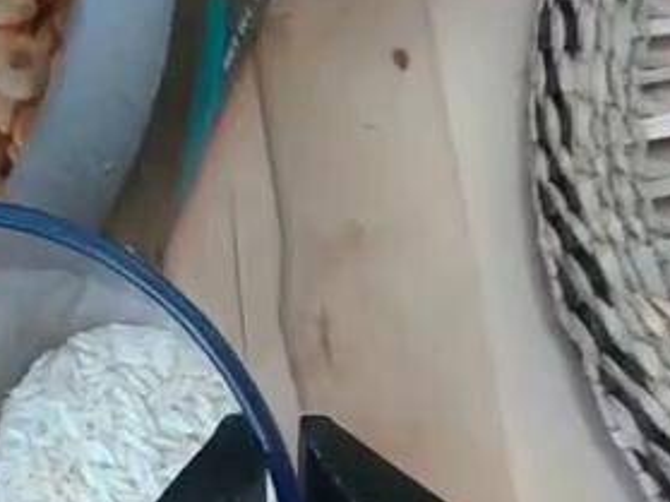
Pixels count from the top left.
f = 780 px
Question: Tell me how far into the scene pixel [620, 337] sits, measured from the camera.
Answer: Its depth is about 21.3cm.

Question: How much distance separates the camera from pixel [414, 75]?
Answer: Depth: 24.6cm.

Question: What's the length of the vector from pixel [414, 75] to pixel [407, 486]?
Answer: Straight line: 18.2cm.

Question: Which is nearer to the camera, would you say: pixel [361, 217] or pixel [659, 445]?
Answer: It's pixel [659, 445].

Question: Which is nearer in depth, pixel [407, 486] or pixel [630, 347]?
Answer: Pixel [407, 486] is closer to the camera.

Question: How far from the camera would you say pixel [572, 279] is?
Answer: That's 21.9cm.

Question: If I drew a straight line from pixel [630, 347] to pixel [659, 445], how long would it be?
Answer: It's about 2.5cm.

